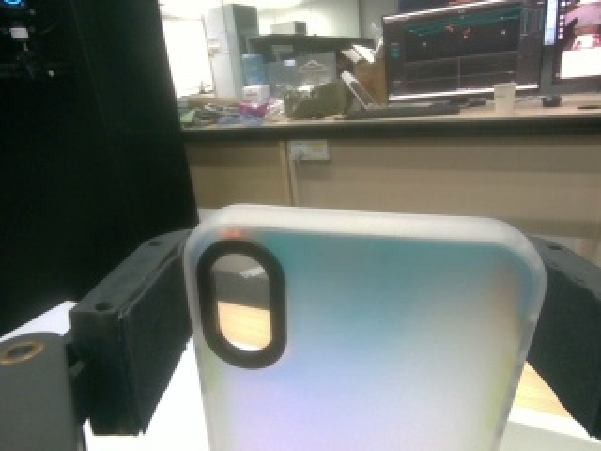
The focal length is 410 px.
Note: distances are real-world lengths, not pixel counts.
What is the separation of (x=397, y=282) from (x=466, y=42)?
70.25 inches

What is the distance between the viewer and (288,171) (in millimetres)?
1762

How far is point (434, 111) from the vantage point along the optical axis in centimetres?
149.3

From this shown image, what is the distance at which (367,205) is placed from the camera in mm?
1678

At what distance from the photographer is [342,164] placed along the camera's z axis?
5.426 feet

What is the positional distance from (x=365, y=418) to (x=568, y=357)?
0.143 ft

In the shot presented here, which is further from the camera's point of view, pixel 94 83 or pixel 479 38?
pixel 479 38

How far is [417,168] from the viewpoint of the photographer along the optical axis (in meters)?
1.529

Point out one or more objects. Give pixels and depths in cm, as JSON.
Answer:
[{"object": "case", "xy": [382, 356], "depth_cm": 8.2}]

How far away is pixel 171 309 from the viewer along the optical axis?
0.087m

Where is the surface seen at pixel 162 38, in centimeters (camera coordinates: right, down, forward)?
(-43.7, -59.3, 130.0)

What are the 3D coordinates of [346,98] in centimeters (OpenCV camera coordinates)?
(19.8, -54.1, 173.6)

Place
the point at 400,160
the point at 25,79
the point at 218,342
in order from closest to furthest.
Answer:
the point at 218,342
the point at 25,79
the point at 400,160

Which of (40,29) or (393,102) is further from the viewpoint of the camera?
(393,102)

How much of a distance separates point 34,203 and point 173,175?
43.1 cm

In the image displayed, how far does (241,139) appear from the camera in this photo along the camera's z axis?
1639 mm

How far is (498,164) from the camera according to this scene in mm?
1399

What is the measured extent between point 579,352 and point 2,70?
1494mm
